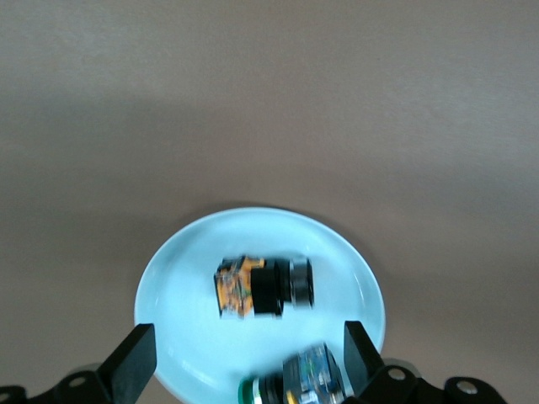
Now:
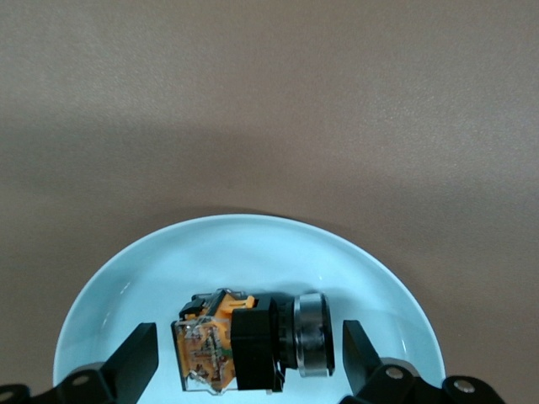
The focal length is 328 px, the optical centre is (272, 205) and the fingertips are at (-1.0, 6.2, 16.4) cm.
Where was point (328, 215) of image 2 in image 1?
[314, 207]
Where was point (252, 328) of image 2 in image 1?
[264, 278]
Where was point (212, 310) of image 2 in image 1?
[238, 268]
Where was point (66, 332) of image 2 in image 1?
[142, 284]
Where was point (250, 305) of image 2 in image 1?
[262, 265]
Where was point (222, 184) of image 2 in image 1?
[243, 186]
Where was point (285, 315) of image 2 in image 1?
[284, 271]
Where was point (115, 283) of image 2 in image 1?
[172, 252]
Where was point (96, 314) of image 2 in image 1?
[159, 272]
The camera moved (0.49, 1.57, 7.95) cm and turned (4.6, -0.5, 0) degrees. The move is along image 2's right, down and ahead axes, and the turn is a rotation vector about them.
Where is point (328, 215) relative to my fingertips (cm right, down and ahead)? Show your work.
In image 1: (314, 207)
Lens distortion: small
With the camera's turn undone = (314, 207) rotated by (-4.6, 0.5, 0) degrees = (317, 233)
Shift in y = 233 - 215 = 18 px
Pixels from centre = 233 - 205 = 28 px
Depth = (focal length * move down - pixels from centre * move ahead) / shift = (328 * 1.57 - 28 * 7.95) / 18 = (514.96 - 222.6) / 18 = 292.36 / 18 = 16.2 cm
Right of the camera = (x - centre x) * depth / focal length = (328 - 272) * 16.2 / 328 = 2.8 cm
Down from the camera = (y - centre y) * depth / focal length = (215 - 205) * 16.2 / 328 = 0.5 cm
Offset = (right, down, depth) - fingertips = (2.8, 0.5, 16.2) - (-1.0, 6.2, 16.4) = (3.8, -5.7, -0.2) cm
Between the fingers? no
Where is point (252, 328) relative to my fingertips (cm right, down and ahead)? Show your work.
In image 1: (264, 278)
Lens distortion: small
With the camera's turn undone = (264, 278) rotated by (-4.6, 0.5, 0) degrees = (267, 306)
Shift in y = 306 - 328 = -22 px
Pixels from centre = 306 - 205 = 101 px
Depth = (focal length * move down - pixels from centre * move ahead) / shift = (328 * 1.57 - 101 * 7.95) / (-22) = (514.96 - 802.95) / (-22) = -287.99 / (-22) = 13.1 cm
Right of the camera = (x - centre x) * depth / focal length = (252 - 272) * 13.1 / 328 = -0.8 cm
Down from the camera = (y - centre y) * depth / focal length = (328 - 205) * 13.1 / 328 = 4.9 cm
Offset = (right, down, depth) - fingertips = (-0.8, 4.9, 13.1) - (-1.0, 6.2, 16.4) = (0.2, -1.3, -3.3) cm
Between the fingers? maybe
